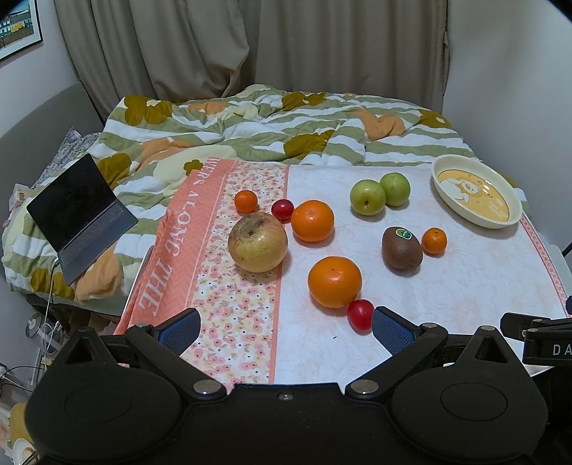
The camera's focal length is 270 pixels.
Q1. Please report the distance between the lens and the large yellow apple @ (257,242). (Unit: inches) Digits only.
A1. 11.6

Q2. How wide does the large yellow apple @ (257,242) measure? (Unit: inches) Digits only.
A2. 2.7

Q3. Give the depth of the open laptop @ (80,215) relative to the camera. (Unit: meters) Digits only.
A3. 0.702

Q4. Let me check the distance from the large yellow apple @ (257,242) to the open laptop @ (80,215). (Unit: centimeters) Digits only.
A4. 78.7

